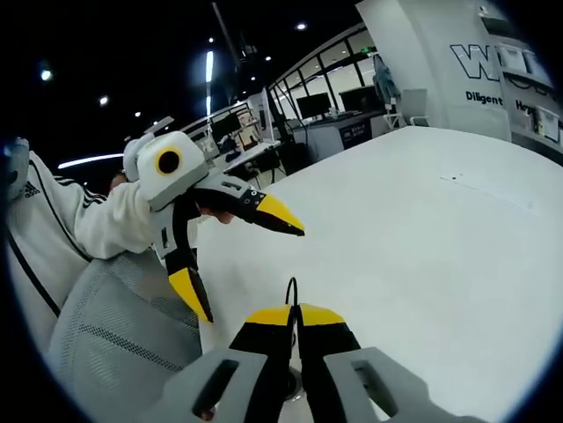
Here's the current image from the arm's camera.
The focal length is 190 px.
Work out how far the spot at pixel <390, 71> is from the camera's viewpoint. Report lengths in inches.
The camera is 61.6 inches from the spot at pixel <390, 71>.
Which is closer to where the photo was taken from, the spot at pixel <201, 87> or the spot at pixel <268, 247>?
Looks like the spot at pixel <268, 247>.
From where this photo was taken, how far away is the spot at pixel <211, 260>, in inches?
I'd estimate 14.6 inches.
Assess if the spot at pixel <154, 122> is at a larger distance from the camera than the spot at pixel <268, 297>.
Yes
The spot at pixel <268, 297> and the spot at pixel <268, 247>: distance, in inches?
I'd say 4.6 inches.
